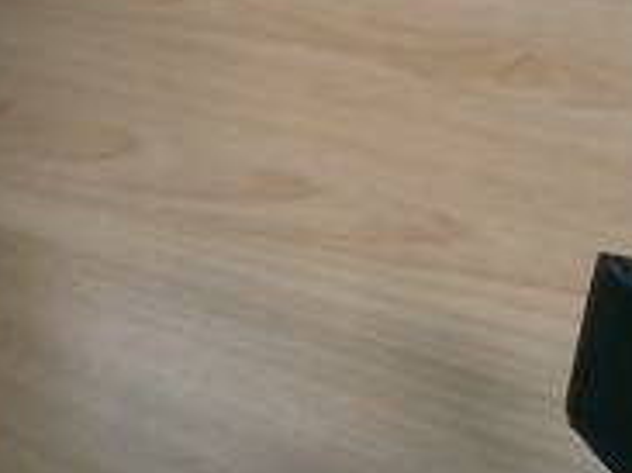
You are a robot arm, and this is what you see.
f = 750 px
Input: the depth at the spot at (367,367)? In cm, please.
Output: The camera is 15.5 cm from the spot at (367,367).
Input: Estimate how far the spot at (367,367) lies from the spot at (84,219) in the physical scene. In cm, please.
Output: That's roughly 7.7 cm.
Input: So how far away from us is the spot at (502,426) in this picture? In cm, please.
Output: Roughly 14.8 cm from the viewpoint.
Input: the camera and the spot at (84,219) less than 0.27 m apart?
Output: yes
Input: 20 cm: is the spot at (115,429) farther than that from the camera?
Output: no
